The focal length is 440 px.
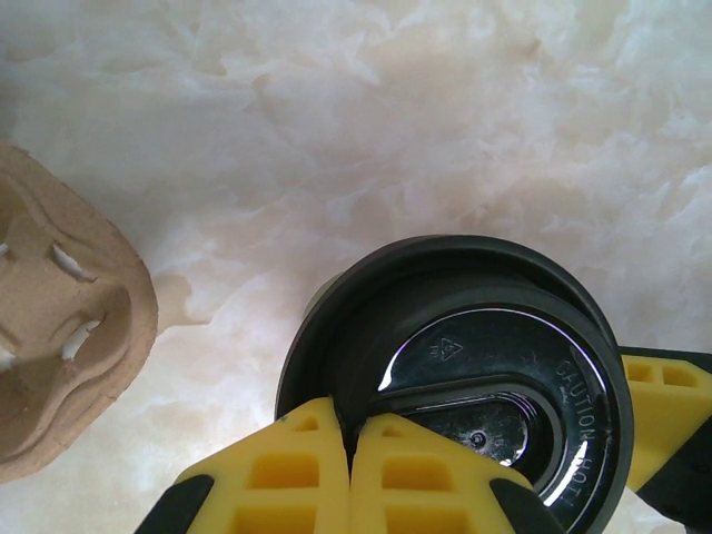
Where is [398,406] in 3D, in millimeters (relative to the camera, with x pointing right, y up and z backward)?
(10, -28, -89)

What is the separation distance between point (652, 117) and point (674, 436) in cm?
16.7

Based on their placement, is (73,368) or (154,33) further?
(154,33)

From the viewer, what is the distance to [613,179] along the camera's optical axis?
0.751 ft

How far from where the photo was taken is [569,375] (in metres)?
0.096

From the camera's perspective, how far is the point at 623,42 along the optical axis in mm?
225

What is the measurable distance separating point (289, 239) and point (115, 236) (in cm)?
7.6

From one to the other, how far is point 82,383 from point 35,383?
0.169 feet

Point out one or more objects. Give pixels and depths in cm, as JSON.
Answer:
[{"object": "black lid", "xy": [478, 367], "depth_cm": 9.4}]

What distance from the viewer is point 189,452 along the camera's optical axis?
0.200 metres

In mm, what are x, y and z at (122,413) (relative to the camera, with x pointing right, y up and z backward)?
(-101, -64, -194)

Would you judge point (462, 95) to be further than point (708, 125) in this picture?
No

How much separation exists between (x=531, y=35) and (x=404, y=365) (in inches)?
7.96

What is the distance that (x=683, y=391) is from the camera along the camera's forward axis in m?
0.148

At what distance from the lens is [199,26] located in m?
0.189

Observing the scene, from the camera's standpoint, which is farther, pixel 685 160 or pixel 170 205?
pixel 685 160

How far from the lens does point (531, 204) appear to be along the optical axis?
22.2cm

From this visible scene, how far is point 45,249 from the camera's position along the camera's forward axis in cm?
18.2
